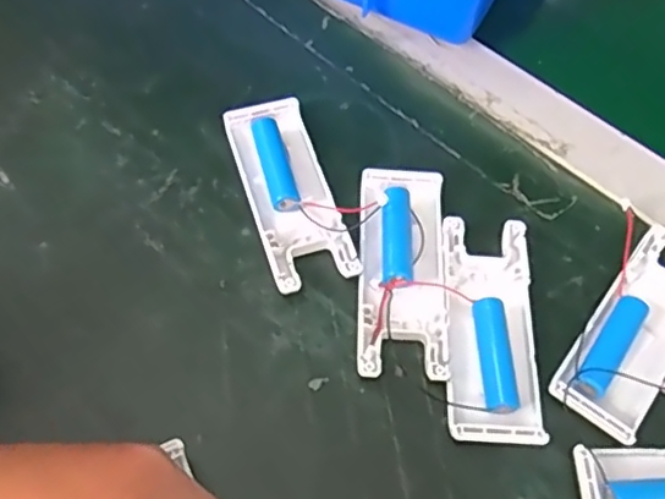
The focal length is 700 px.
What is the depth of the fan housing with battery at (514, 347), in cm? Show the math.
Opposite edges: (507, 220), (513, 444)
Physical span ~ 10.0 cm
Span in the image = sqrt((513 - 507)**2 + (444 - 220)**2) = 224 px
Depth = focal length * physical span / span in the image = 700 * 10.0 / 224 = 31.2 cm
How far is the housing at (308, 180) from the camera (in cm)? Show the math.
Opposite edges: (239, 107), (299, 290)
Physical span ~ 9.4 cm
Span in the image = sqrt((299 - 239)**2 + (290 - 107)**2) = 193 px
Depth = focal length * physical span / span in the image = 700 * 9.4 / 193 = 34.1 cm
